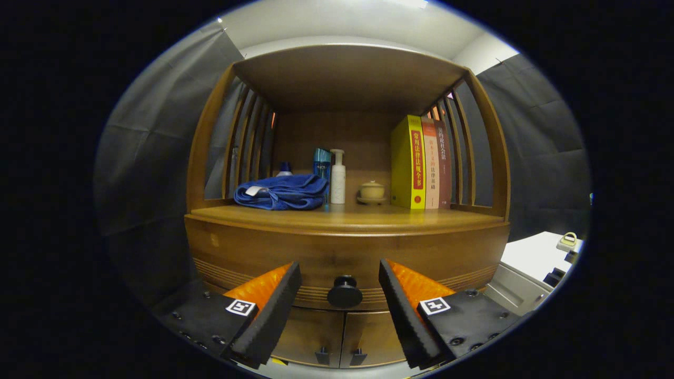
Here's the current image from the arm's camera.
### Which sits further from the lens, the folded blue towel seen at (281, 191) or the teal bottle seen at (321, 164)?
The teal bottle

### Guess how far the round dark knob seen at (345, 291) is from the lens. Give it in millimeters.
Approximately 156 millimeters

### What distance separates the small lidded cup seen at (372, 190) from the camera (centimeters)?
Approximately 49.6 centimeters

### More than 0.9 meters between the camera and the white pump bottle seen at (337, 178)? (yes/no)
No

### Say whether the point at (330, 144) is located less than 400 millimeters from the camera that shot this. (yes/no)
No

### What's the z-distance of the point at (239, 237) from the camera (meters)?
Approximately 0.200 meters

